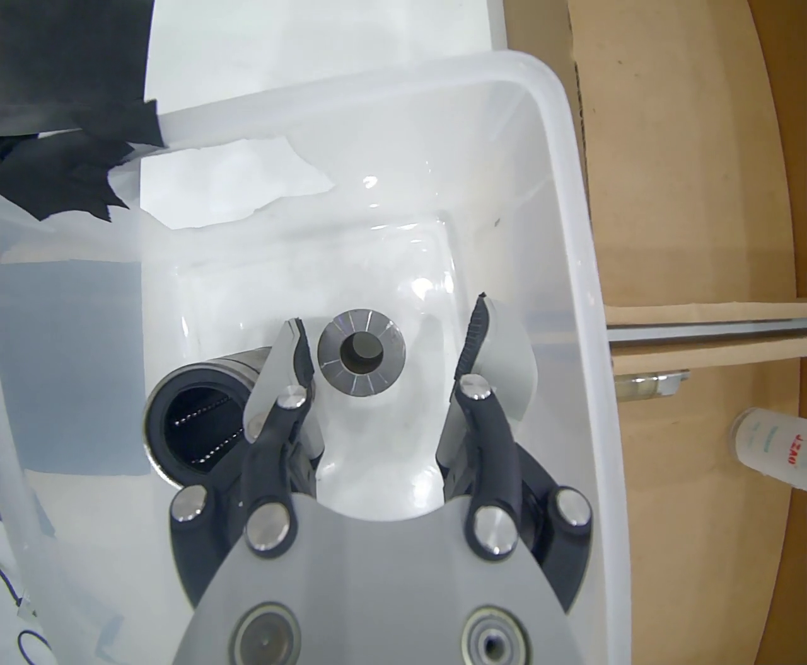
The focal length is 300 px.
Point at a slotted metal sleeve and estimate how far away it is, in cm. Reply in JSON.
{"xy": [361, 360], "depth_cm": 13.6}
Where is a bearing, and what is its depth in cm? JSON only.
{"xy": [190, 422], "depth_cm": 12.6}
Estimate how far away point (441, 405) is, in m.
0.18
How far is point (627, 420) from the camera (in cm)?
17.6
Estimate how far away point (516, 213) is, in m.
0.11
